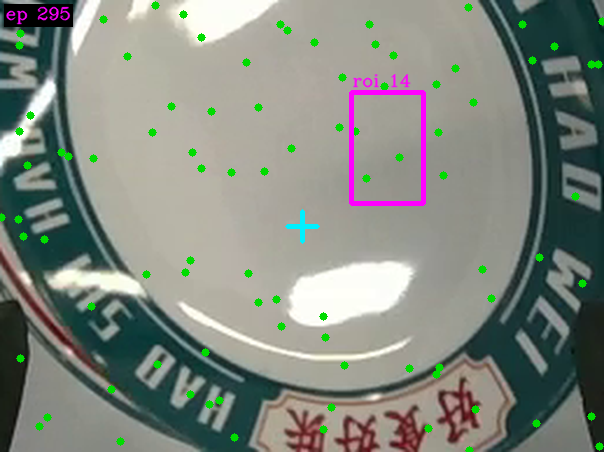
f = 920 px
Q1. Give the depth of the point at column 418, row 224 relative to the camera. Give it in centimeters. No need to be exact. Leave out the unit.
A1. 24

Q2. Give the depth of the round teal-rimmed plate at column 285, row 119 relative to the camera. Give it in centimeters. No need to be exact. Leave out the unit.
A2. 25

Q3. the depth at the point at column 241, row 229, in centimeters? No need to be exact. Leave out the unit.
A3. 27

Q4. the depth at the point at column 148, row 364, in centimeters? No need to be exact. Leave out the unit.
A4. 30

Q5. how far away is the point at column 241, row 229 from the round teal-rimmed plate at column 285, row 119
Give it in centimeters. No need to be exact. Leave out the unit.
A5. 4

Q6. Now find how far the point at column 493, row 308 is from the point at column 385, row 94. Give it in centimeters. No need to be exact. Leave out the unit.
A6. 6

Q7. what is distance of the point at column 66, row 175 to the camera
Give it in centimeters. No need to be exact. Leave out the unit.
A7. 29

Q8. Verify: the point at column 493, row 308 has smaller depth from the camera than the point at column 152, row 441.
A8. Yes.

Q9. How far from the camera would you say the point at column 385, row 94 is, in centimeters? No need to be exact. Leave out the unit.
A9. 23

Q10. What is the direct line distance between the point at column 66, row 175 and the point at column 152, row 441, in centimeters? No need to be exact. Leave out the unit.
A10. 12

